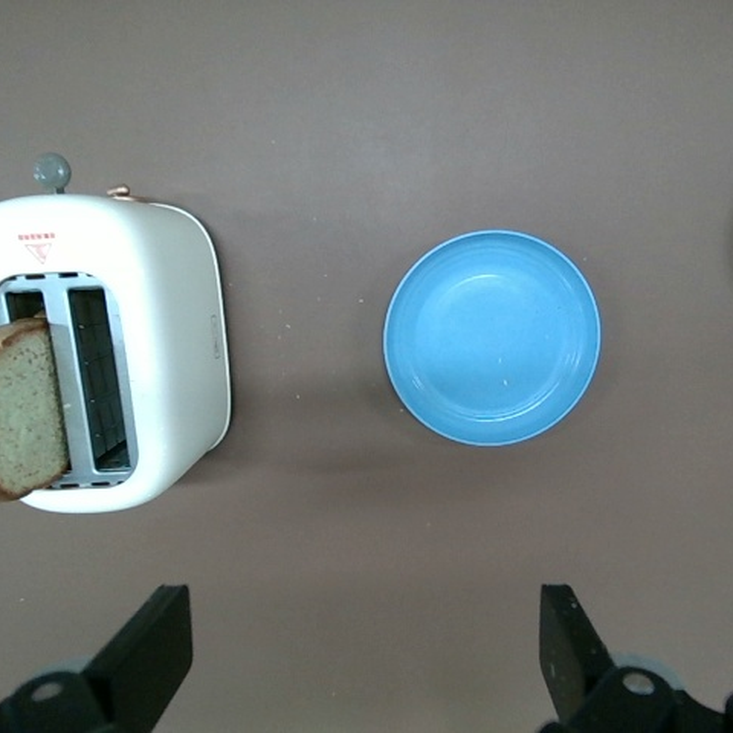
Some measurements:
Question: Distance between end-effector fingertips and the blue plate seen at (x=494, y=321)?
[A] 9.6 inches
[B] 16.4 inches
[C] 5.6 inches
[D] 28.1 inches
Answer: [B] 16.4 inches

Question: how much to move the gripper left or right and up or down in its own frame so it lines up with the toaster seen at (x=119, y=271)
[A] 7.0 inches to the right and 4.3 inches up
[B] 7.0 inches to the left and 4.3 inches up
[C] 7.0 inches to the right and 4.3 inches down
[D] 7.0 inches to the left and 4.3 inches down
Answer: [B] 7.0 inches to the left and 4.3 inches up

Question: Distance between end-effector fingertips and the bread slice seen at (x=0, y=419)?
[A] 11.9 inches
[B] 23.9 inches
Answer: [A] 11.9 inches

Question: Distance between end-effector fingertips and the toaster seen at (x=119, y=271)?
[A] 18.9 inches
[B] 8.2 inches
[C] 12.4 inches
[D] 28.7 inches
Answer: [C] 12.4 inches

